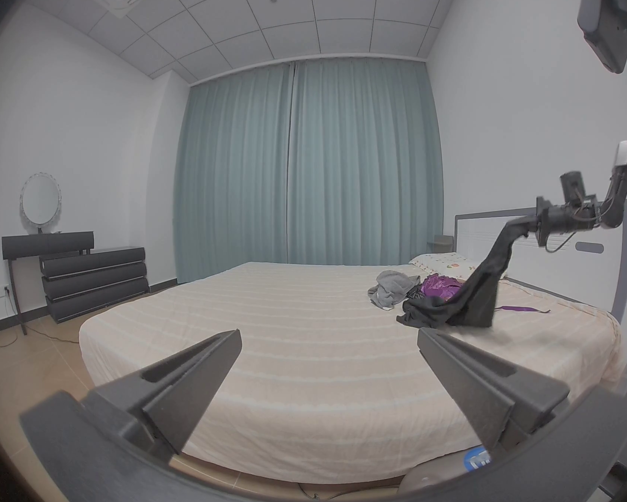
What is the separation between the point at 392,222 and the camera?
6.151 feet

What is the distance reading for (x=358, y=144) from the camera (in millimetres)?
1823

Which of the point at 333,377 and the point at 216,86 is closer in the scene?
the point at 333,377

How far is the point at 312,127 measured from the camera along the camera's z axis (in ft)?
6.135

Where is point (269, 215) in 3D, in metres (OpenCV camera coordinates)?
(-0.478, -0.380, 2.058)

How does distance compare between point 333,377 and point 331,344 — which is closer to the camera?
point 333,377

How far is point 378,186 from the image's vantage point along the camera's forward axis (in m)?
1.848

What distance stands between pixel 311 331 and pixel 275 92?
8.396ft

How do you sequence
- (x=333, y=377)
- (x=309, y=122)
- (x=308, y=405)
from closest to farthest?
(x=308, y=405) < (x=333, y=377) < (x=309, y=122)

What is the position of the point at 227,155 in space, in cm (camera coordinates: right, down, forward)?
(-104.7, -112.3, 206.3)

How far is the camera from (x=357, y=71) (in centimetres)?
169.7

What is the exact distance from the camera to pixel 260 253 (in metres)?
2.128

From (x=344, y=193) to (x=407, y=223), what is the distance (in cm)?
74.0

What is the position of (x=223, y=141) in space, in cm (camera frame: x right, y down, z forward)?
(-113.5, -132.2, 205.4)

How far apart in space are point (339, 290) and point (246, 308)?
0.482 m

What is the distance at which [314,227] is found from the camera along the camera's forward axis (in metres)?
2.000

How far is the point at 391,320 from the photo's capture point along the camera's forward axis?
2.082ft

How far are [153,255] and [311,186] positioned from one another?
2109 millimetres

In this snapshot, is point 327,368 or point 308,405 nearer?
point 308,405

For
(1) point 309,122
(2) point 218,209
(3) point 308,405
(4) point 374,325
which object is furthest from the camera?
(2) point 218,209

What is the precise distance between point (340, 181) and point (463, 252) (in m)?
1.360

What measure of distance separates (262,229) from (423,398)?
203.0 centimetres

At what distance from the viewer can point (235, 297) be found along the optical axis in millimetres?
876
